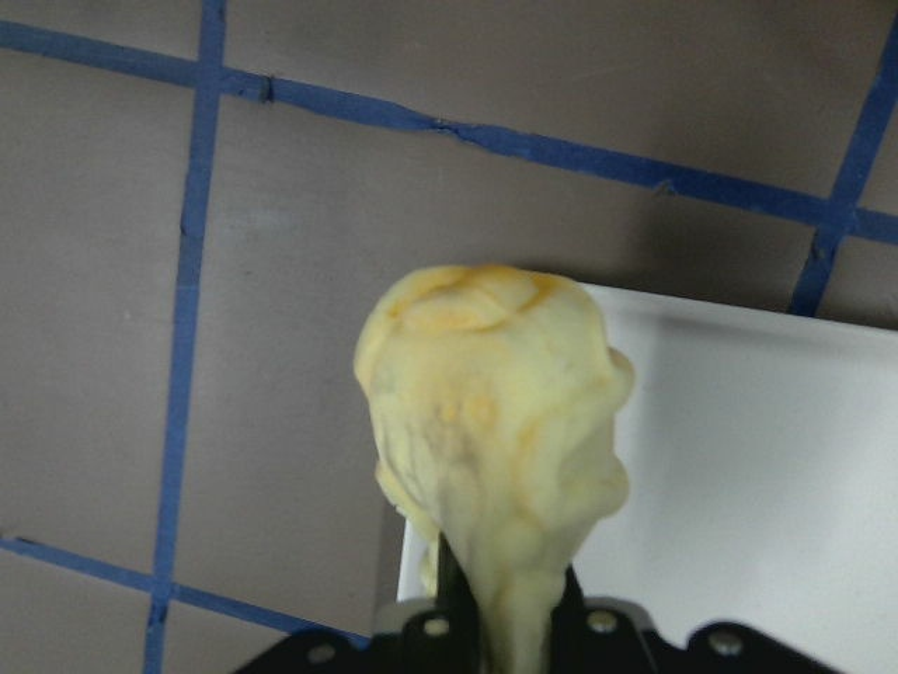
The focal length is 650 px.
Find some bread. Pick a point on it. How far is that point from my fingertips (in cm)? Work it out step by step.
Where the fingertips would meet: pixel (499, 572), depth ≈ 16.0 cm
Bread: pixel (484, 423), depth ≈ 14.4 cm
Forward = object depth - fingertip depth = 14.4 - 16.0 = -1.6 cm
Right of the fingertips ≈ -0.4 cm
Down from the fingertips ≈ -3.9 cm
Straight-line distance = sqrt(forward^2 + right^2 + down^2) = sqrt((-1.6)^2 + (-0.4)^2 + (-3.9)^2) = 4.2 cm
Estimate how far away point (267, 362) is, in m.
0.276
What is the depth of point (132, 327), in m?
0.280
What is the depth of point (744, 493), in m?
0.262
